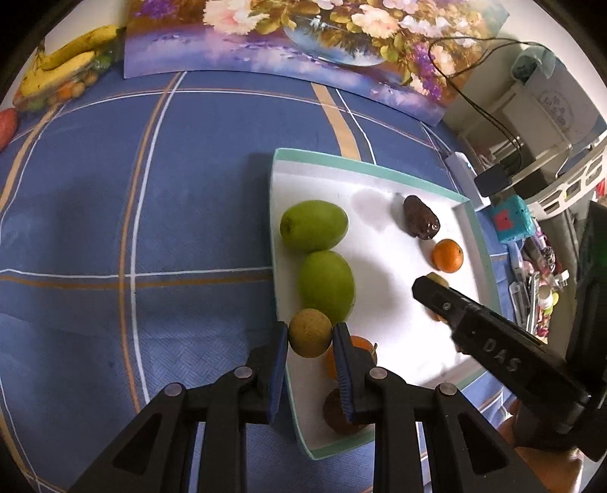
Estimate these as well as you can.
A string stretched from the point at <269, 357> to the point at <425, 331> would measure 18.0 centimetres.
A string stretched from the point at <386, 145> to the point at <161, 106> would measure 28.8 centimetres.
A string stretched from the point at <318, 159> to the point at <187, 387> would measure 20.6 centimetres.
